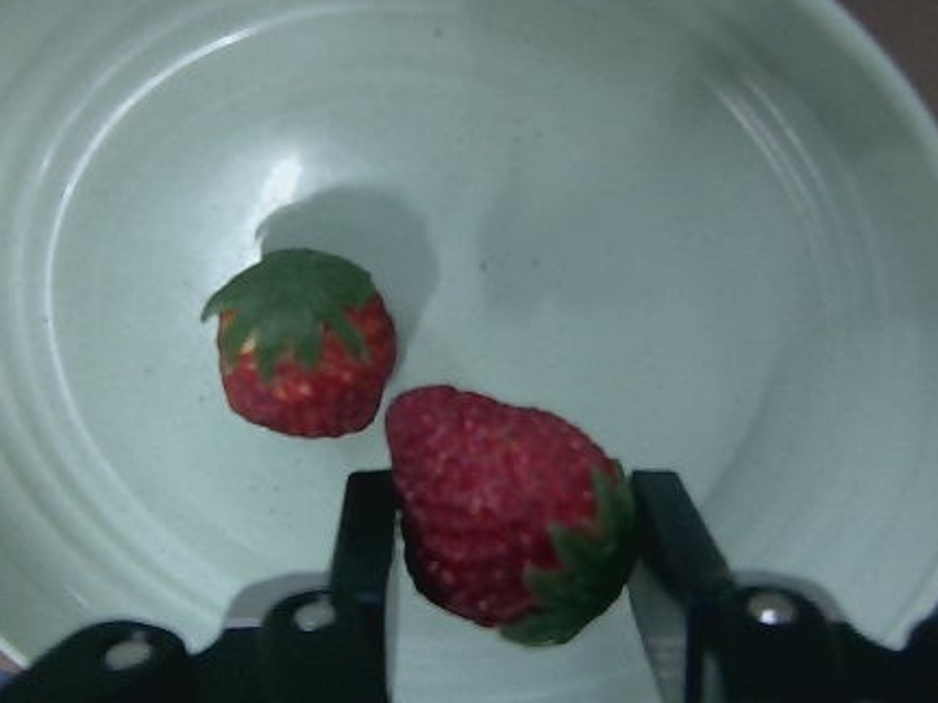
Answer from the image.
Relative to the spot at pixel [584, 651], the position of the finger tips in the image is higher.
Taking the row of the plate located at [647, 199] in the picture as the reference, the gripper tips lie below it.
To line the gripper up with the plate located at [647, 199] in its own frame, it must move 2 in up.
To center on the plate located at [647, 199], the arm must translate right.
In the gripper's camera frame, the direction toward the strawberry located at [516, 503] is up.
